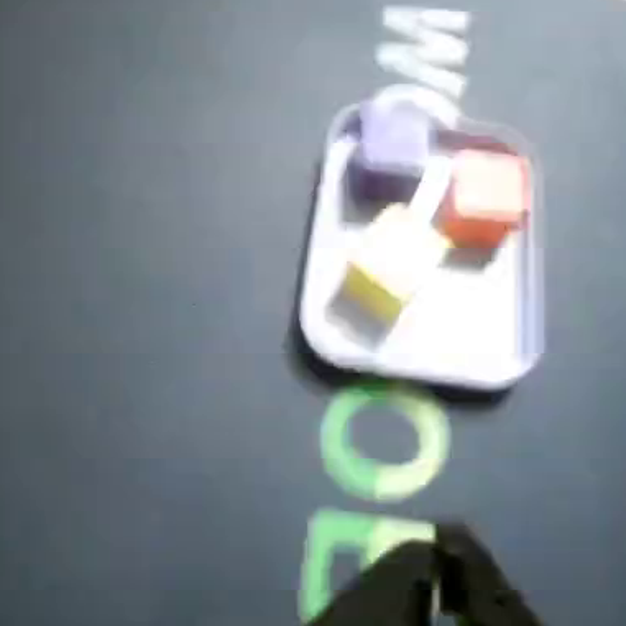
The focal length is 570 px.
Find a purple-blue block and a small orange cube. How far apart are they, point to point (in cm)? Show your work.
Purple-blue block: at (386, 168), depth ≈ 18.1 cm
Small orange cube: at (488, 194), depth ≈ 18.5 cm
Gap in the image plane ≈ 3.4 cm
Depth gap = 18.5 − 18.1 = 0.4 cm
Straight-line distance = √(gap in the image plane² + depth gap²) = √(3.4² + 0.4²) = 3.4 cm
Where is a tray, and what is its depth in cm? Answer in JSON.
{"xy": [467, 332], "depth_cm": 19.2}
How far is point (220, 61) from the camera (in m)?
0.20
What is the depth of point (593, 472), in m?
0.19
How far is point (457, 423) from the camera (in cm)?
18.0
